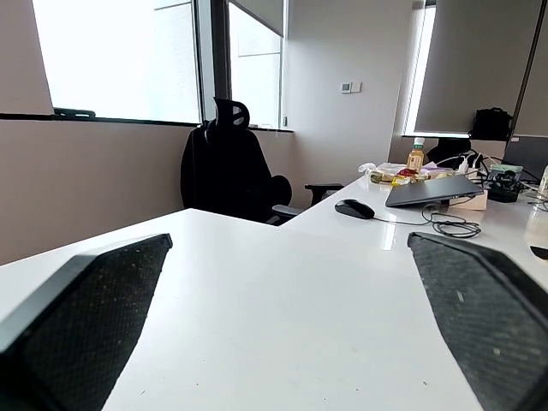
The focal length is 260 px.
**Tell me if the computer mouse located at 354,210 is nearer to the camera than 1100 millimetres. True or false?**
True

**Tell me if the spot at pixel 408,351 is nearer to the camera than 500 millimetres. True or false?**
True

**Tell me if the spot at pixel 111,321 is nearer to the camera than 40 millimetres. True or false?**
False

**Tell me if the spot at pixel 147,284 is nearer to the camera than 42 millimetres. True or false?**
False

